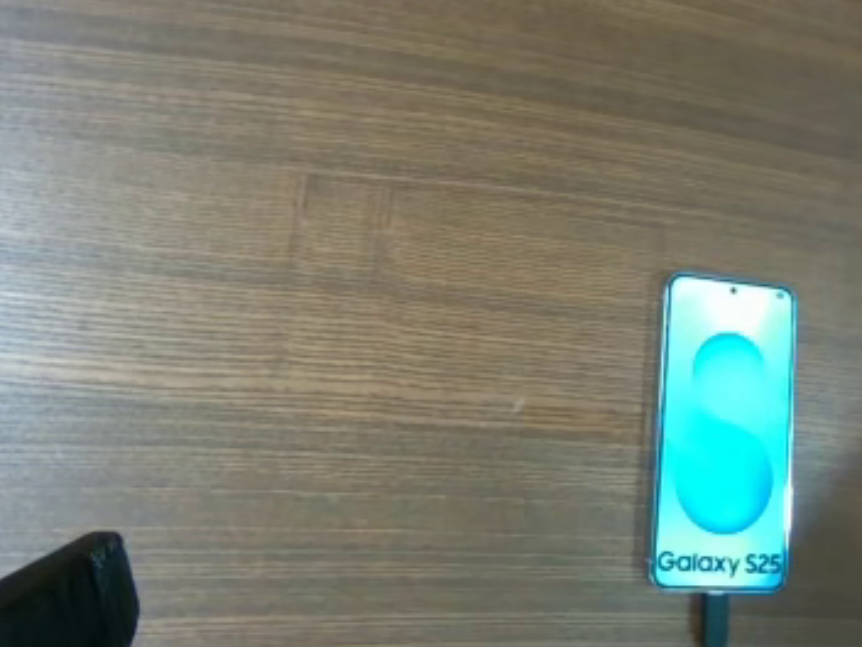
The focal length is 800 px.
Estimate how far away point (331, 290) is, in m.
0.341
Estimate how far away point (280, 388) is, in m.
0.330
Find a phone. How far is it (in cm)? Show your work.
Position in the image: (728, 329)
Edges: (719, 589), (729, 280)
Size in the image = sqrt((729 - 719)^2 + (589 - 280)^2) = 309 px
True size ≈ 14.5 cm
Depth = focal length * true size / size in the image = 800 * 14.5 / 309 = 37.5 cm
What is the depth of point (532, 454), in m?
0.357
